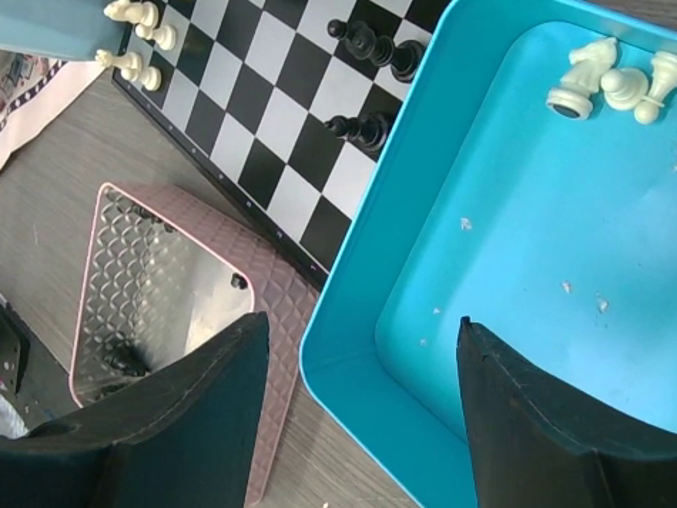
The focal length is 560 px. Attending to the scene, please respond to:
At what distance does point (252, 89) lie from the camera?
1.077 feet

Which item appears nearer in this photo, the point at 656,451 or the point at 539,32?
the point at 656,451

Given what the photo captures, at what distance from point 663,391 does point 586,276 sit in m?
0.05

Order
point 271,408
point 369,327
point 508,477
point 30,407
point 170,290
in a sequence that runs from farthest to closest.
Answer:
point 30,407, point 170,290, point 271,408, point 369,327, point 508,477

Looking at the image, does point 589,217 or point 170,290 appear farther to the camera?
point 170,290

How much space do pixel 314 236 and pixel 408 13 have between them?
119 mm

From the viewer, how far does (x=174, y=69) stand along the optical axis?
380 millimetres

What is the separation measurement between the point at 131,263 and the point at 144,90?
0.412 feet

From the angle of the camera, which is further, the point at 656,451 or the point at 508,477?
the point at 508,477

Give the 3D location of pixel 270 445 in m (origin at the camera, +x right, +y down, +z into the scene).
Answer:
(-0.042, 0.118, 0.344)

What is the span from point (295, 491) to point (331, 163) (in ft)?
0.66

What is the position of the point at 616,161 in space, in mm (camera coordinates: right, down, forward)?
(109, -36, 212)

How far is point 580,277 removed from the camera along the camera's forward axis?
0.732 feet

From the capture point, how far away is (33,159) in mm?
577

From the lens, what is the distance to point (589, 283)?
0.22 m

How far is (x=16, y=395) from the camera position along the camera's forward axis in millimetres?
621

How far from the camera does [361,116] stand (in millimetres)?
276

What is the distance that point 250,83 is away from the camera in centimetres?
33.0

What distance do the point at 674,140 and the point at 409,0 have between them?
0.427 ft

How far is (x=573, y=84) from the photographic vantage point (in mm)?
209

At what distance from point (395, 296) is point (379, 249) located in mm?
40

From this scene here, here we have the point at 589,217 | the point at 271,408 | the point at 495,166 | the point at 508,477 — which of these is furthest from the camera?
the point at 271,408

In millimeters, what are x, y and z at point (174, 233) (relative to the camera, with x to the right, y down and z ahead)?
(-118, -15, 410)
